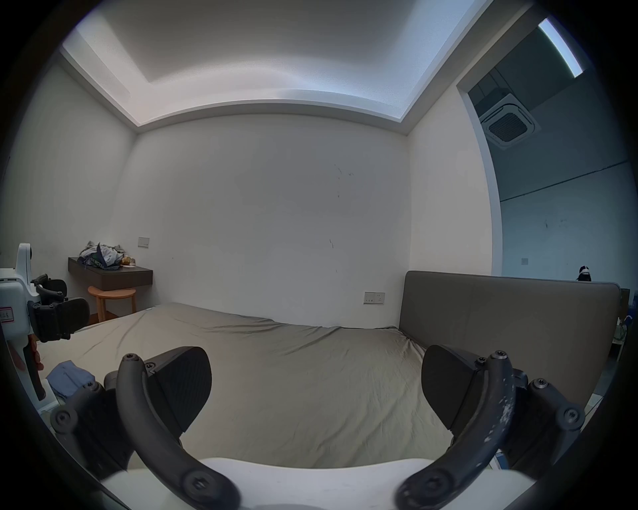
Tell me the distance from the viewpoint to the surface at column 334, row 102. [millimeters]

1401

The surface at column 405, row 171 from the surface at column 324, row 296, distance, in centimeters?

134.5

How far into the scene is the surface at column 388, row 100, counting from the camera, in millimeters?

1432

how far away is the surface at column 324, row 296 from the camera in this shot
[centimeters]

143.4

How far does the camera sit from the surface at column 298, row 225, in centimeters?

143.8

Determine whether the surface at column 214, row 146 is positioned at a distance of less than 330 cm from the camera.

yes

